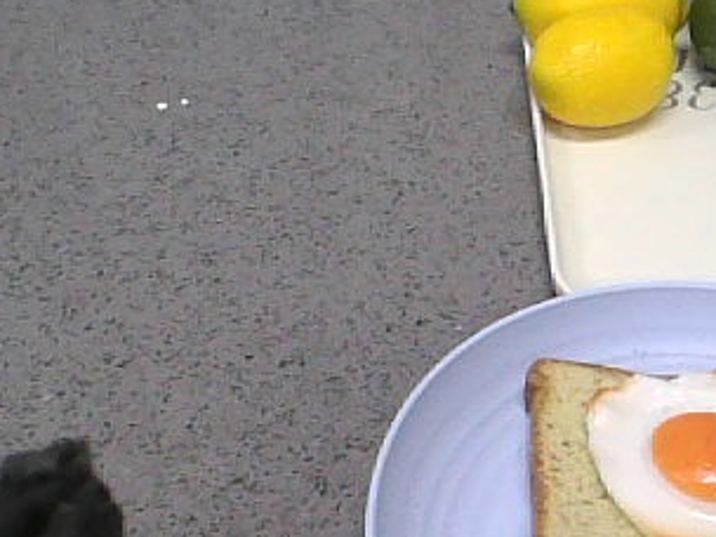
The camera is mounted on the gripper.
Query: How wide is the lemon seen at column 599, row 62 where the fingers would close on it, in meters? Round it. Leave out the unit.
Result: 0.07
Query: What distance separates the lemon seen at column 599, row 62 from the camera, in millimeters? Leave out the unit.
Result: 541
